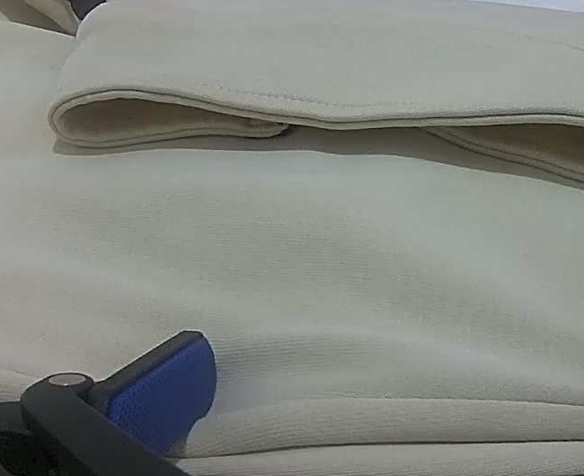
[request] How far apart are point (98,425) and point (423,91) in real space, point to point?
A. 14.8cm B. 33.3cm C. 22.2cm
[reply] A. 14.8cm
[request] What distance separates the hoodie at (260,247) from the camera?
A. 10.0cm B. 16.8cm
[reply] B. 16.8cm
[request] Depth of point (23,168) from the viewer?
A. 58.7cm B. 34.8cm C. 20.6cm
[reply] C. 20.6cm
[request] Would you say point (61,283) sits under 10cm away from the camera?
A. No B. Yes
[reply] A. No
